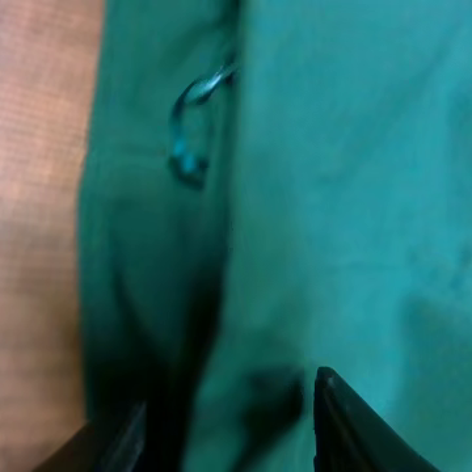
* **the green garment @ [420, 222] along-axis distance ahead of gripper (meters):** 0.07
* **sideways move to the green garment @ [420, 222] (meters):** right: 0.07
* **hand-cam up/down offset from the gripper axis to the green garment @ [420, 222] (meters):** up: 0.01
